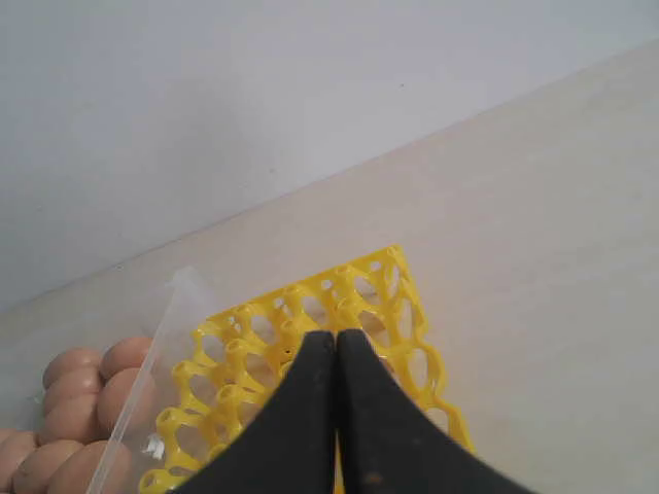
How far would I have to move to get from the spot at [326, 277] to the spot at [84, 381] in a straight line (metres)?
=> 0.230 meters
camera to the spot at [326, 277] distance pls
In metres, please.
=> 0.436 meters
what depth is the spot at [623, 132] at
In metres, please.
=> 0.504 meters
